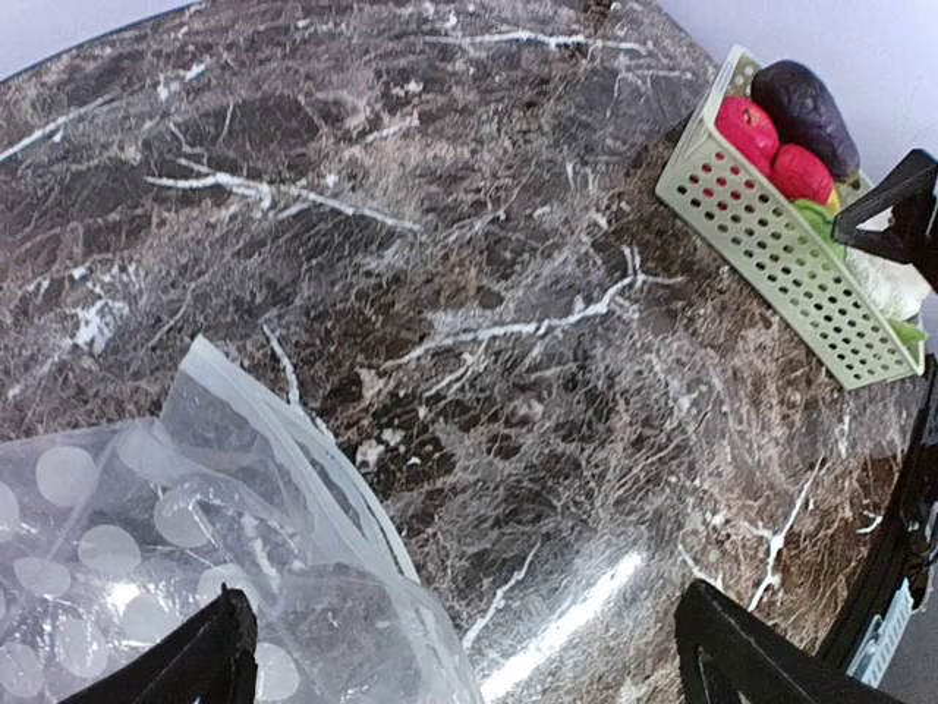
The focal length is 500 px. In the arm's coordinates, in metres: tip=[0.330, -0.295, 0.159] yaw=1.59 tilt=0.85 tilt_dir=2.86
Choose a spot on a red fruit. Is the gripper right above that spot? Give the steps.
Red fruit: at (799, 175)
Going straight down, the gripper lands at: (370, 578)
Offset right in the image ≈ 0.321 m
Offset up in the image ≈ 0.279 m
Image right, in the arm's axes = (cos(yaw), sin(yaw)) = (cos(1.59), sin(1.59)) = (-0.019, 1.000)
Image up, in the arm's axes = (-sin(yaw), cos(yaw)) = (-1.000, -0.019)
Move = offset right × image right + offset up × image up = 0.321 × (-0.019, 1.000) + 0.279 × (-1.000, -0.019) = (-0.285, 0.316) m
New position = tip + move = (0.330, -0.295) + (-0.285, 0.316) = (0.045, 0.021) m
Length of the move = √((-0.285)² + 0.316²) = 0.426 m
Lined up (within 0.02 m)? 0.426 ≥ 0.02, so no
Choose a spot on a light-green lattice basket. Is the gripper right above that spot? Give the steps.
Light-green lattice basket: at (711, 187)
Going straight down, the gripper lands at: (370, 578)
Offset right in the image ≈ 0.219 m
Offset up in the image ≈ 0.244 m
Image right, in the arm's axes = (cos(yaw), sin(yaw)) = (cos(1.59), sin(1.59)) = (-0.019, 1.000)
Image up, in the arm's axes = (-sin(yaw), cos(yaw)) = (-1.000, -0.019)
Move = offset right × image right + offset up × image up = 0.219 × (-0.019, 1.000) + 0.244 × (-1.000, -0.019) = (-0.248, 0.214) m
New position = tip + move = (0.330, -0.295) + (-0.248, 0.214) = (0.082, -0.081) m
Length of the move = √((-0.248)² + 0.214²) = 0.328 m
Lined up (within 0.02 m)? 0.328 ≥ 0.02, so no
